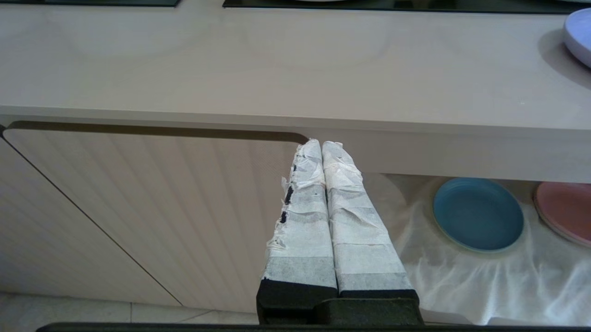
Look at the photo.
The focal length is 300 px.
[request] In this picture, how far from the camera is the point at [388, 103]? Answer in a sentence.
[reply] The camera is separated from the point at [388, 103] by 326 mm.
[request] How far away from the viewer does the point at [285, 20] sit? Answer in a sentence.
[reply] The z-distance from the camera to the point at [285, 20] is 461 mm.
[request] What's the depth of the point at [207, 124] in this frame? Answer in a sentence.
[reply] The point at [207, 124] lies at roughly 339 mm from the camera.
[request] is the camera less than 200 mm away from the point at [521, 152]
Yes or no?
[reply] No
[request] Please tell me the depth of the point at [374, 78] as seen from the camera. Answer in a sentence.
[reply] In this image, the depth of the point at [374, 78] is roughly 360 mm.
[request] Say which is nearer to the lens: the point at [118, 193] or the point at [27, 255]. Answer in a sentence.
[reply] When the point at [118, 193] and the point at [27, 255] are compared by distance to the camera, the closer is the point at [118, 193].
